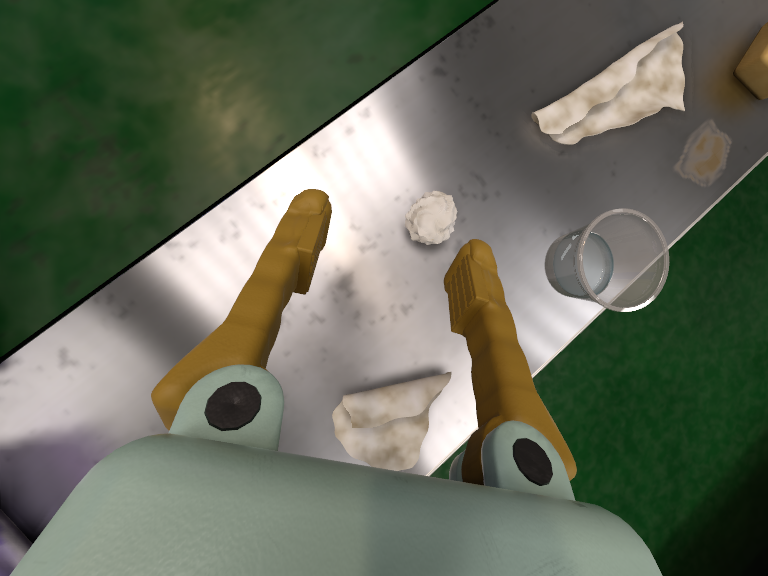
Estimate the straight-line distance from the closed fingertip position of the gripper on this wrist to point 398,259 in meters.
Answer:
0.08

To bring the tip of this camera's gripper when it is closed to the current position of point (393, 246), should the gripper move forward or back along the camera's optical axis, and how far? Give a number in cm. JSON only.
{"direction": "forward", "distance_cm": 7.6}

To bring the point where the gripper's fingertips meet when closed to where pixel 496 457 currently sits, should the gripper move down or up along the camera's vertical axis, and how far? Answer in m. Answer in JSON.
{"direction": "down", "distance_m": 0.058}

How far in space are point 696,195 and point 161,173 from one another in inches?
16.97

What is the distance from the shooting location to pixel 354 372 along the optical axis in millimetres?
206

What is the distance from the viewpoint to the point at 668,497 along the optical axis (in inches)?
45.81

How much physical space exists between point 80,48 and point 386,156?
211mm

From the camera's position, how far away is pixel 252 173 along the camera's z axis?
0.20 meters

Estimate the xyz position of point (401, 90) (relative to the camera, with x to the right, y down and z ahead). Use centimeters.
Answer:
(1.3, -14.8, 21.1)

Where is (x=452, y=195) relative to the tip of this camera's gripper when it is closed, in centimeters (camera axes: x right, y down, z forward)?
(4.9, -5.0, 8.3)

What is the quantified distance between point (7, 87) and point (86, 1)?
0.07 metres

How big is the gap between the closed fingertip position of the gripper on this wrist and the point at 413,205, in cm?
7.7

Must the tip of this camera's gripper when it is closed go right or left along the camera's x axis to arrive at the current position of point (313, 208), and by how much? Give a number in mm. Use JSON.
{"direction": "left", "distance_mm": 32}

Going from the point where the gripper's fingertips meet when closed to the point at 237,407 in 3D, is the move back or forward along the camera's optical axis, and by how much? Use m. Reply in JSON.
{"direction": "back", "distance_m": 0.082}

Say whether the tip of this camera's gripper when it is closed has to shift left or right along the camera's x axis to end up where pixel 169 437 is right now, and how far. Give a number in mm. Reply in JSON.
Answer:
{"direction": "left", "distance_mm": 34}

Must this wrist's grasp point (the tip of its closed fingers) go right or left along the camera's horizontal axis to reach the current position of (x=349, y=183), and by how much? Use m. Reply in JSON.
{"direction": "left", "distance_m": 0.029}

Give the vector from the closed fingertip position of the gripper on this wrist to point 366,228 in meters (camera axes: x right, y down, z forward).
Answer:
(-0.017, -0.023, 0.073)

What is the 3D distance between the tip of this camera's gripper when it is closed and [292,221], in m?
0.05

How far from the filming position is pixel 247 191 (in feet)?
0.64

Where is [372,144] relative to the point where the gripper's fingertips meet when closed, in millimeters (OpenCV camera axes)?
(-13, -85, 74)
